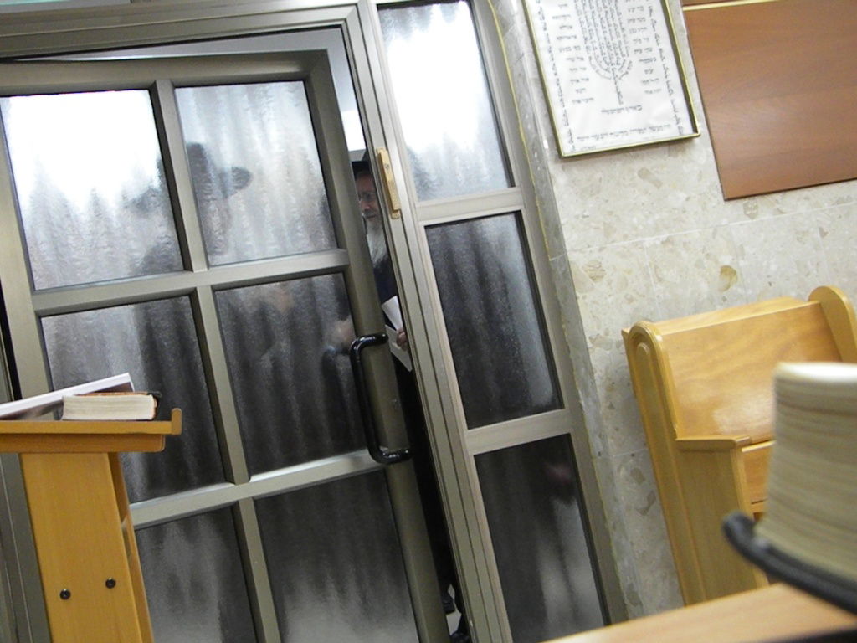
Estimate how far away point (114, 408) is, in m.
1.597
